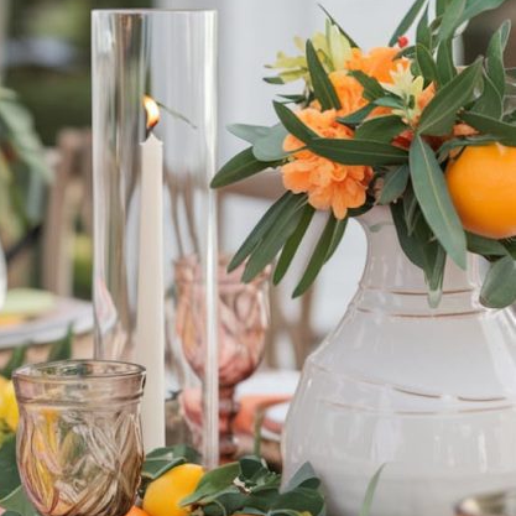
Measured across, the clear glass hurricane vase at pixel (156, 208) comes to 0.08 meters.
The span of the clear glass hurricane vase at pixel (156, 208) along its longest direction is 0.28 meters.
In camera coordinates, the amber glass goblet at pixel (79, 495) has a depth of 1.49 meters.
